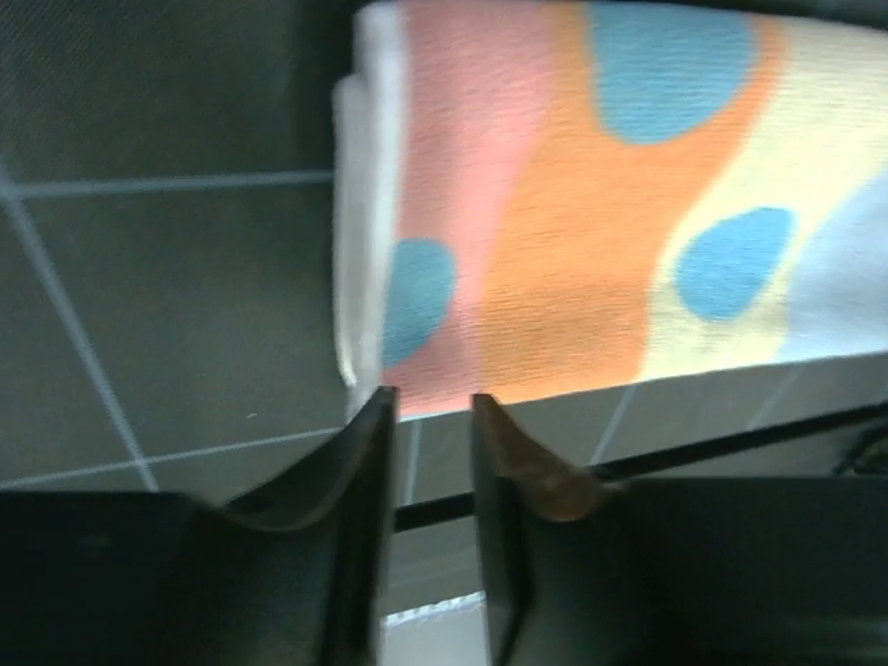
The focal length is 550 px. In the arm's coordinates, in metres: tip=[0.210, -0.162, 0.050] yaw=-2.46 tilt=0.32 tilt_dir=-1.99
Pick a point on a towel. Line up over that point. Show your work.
Towel: pixel (597, 194)
Going straight down, the gripper lands at: (418, 363)
Gap right in the image ≈ 0.051 m
Gap up in the image ≈ 0.047 m
Image right, in the arm's axes = (cos(yaw), sin(yaw)) = (cos(-2.46), sin(-2.46)) = (-0.777, -0.630)
Image up, in the arm's axes = (-sin(yaw), cos(yaw)) = (0.630, -0.777)
Move = gap right × image right + gap up × image up = 0.051 × (-0.777, -0.630) + 0.047 × (0.630, -0.777) = (-0.010, -0.069) m
Goal = tip + move = (0.210, -0.162) + (-0.010, -0.069) = (0.200, -0.231) m
Distance to move = √((-0.010)² + (-0.069)²) = 0.070 m
Lined up before the move (within 0.02 m)? 0.070 ≥ 0.02, so no
